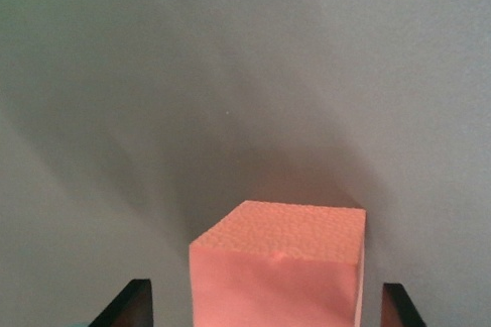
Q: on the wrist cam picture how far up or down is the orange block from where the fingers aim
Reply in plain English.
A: Move 2.8 cm up.
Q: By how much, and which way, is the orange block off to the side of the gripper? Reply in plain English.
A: Estimate: 0.5 cm to the right.
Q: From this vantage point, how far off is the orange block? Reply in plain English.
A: Close to 12.6 cm.
